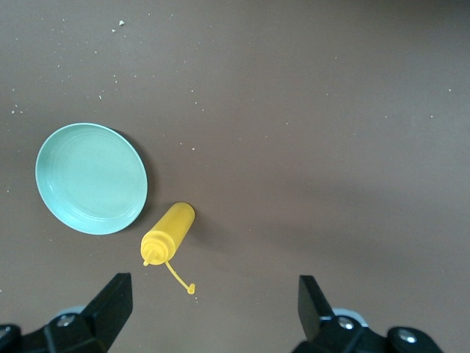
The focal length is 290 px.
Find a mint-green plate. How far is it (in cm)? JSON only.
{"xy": [90, 172], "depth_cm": 50.3}
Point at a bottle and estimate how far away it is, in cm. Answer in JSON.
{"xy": [160, 243], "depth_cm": 37.4}
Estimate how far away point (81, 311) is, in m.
0.112
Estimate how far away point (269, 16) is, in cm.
43.3
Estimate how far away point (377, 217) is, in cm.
49.4
